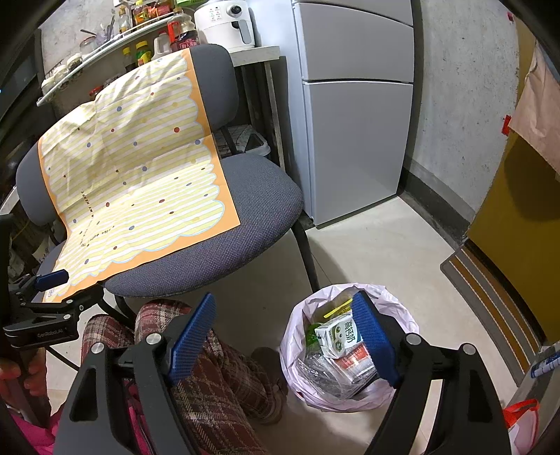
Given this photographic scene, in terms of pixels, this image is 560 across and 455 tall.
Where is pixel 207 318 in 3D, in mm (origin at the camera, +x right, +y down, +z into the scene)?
(-36, 39, 95)

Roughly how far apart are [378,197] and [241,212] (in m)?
0.81

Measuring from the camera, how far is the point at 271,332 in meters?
0.64

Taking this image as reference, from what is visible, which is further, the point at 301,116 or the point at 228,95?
the point at 301,116

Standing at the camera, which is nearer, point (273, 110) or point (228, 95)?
point (228, 95)

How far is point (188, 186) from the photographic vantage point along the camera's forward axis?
1.434ft

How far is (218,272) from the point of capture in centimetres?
28.2

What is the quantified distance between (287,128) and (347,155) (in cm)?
25.0

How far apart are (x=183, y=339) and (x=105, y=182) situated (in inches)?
24.53

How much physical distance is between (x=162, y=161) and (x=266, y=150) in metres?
0.40

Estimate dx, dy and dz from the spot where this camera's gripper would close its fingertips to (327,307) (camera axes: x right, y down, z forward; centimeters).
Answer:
(7.4, 7.6, 20.0)

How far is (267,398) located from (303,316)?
311mm

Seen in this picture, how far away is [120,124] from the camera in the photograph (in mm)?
389

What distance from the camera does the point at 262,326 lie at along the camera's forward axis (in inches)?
26.03

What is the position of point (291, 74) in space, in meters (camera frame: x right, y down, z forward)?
(0.030, -0.523, 0.541)

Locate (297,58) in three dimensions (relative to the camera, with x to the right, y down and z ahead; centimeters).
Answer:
(4.7, -52.4, 46.5)

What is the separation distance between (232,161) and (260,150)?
0.30 metres

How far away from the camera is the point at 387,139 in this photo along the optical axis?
0.71m

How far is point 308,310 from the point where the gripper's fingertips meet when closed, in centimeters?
20.6

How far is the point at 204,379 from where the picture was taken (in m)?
0.23

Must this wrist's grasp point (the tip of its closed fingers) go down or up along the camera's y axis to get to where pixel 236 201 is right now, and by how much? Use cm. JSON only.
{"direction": "up", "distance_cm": 10.0}

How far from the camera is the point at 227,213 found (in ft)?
1.15

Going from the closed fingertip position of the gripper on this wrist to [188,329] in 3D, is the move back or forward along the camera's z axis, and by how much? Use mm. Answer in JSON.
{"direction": "back", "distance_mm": 54}

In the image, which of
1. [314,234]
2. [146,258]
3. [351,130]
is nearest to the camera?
[146,258]

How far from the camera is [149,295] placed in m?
0.27

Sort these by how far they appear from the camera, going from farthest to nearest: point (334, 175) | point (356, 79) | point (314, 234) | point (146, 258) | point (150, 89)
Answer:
1. point (314, 234)
2. point (334, 175)
3. point (356, 79)
4. point (150, 89)
5. point (146, 258)

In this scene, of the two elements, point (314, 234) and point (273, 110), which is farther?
point (314, 234)
